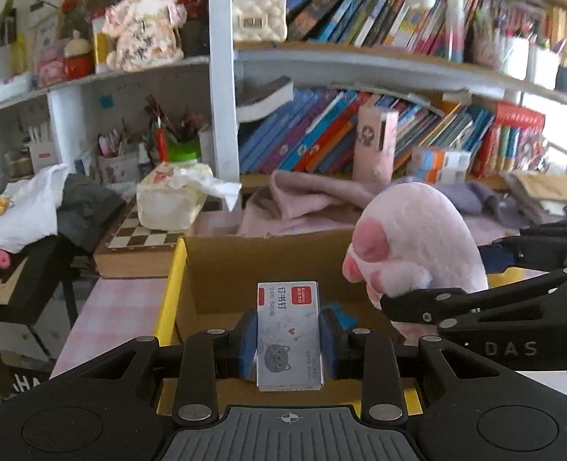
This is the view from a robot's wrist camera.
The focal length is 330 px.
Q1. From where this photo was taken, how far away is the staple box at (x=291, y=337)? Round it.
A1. 13 centimetres.

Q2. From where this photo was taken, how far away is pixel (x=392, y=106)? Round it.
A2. 65 centimetres.

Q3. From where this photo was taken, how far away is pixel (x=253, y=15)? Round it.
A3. 49 centimetres.

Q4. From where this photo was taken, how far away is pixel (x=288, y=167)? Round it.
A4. 71 centimetres.

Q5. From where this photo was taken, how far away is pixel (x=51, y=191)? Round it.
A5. 50 centimetres.

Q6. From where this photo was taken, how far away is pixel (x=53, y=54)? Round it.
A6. 52 centimetres.

